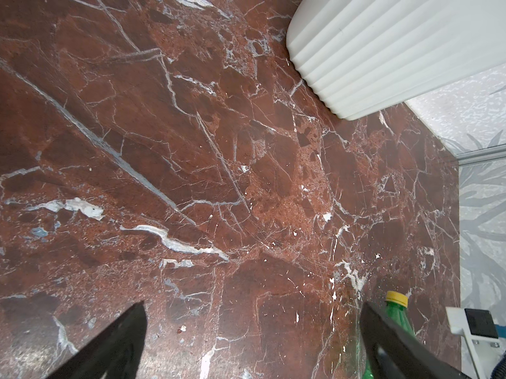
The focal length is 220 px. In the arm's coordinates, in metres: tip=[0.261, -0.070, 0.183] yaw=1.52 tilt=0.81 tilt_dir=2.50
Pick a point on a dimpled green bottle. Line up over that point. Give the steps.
Dimpled green bottle: at (396, 301)
Spot straight below the gripper: (170, 267)
Gap right in the picture ≈ 0.348 m
Gap up in the picture ≈ -0.068 m
Picture right, in the arm's axes = (cos(yaw), sin(yaw)) = (cos(1.52), sin(1.52)) = (0.051, 0.999)
Picture up, in the arm's axes = (-sin(yaw), cos(yaw)) = (-0.999, 0.051)
Move = gap right × picture right + gap up × picture up = 0.348 × (0.051, 0.999) + (-0.068) × (-0.999, 0.051) = (0.086, 0.344) m
Goal = tip + move = (0.261, -0.070) + (0.086, 0.344) = (0.347, 0.274) m
Length of the move = √(0.086² + 0.344²) = 0.355 m
Lined up before the move (within 0.02 m)? 0.355 ≥ 0.02, so no
